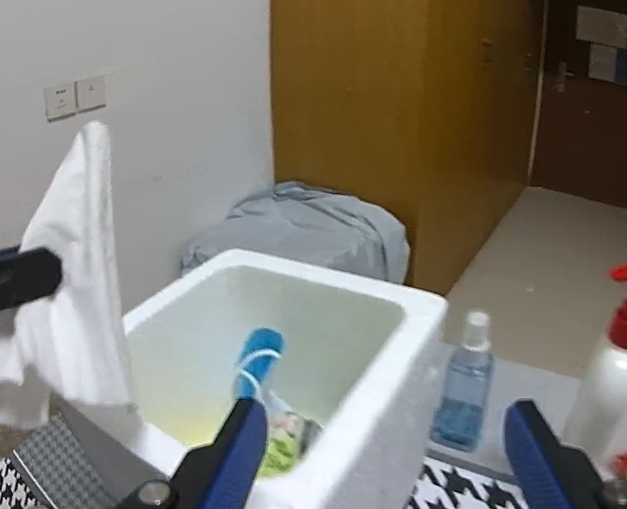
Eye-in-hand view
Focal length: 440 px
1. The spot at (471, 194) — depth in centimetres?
192.4 centimeters
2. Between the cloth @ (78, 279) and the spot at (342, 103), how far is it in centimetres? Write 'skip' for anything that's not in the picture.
134.2 centimeters
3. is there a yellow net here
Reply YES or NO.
NO
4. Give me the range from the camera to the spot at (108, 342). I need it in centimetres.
13.6 centimeters
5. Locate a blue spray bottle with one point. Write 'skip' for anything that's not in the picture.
(466, 386)
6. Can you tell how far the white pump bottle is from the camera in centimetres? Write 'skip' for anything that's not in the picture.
21.0 centimeters
